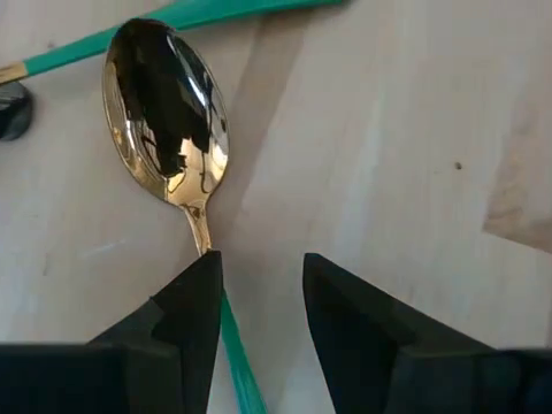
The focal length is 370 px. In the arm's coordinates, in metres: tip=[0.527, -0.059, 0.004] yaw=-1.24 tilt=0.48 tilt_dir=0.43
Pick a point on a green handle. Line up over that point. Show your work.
Green handle: at (236, 350)
Going straight down, the gripper lands at: (264, 267)
Offset right in the picture ≈ -0.009 m
Offset up in the picture ≈ -0.024 m
Picture right, in the arm's axes = (cos(yaw), sin(yaw)) = (cos(-1.24), sin(-1.24)) = (0.325, -0.946)
Picture up, in the arm's axes = (-sin(yaw), cos(yaw)) = (0.946, 0.325)
Move = offset right × picture right + offset up × picture up = -0.009 × (0.325, -0.946) + (-0.024) × (0.946, 0.325) = (-0.026, 0.001) m
New position = tip + move = (0.527, -0.059) + (-0.026, 0.001) = (0.501, -0.058) m
Distance to move = √((-0.026)² + 0.001²) = 0.026 m
Lined up before the move (within 0.02 m)? 0.026 ≥ 0.02, so no
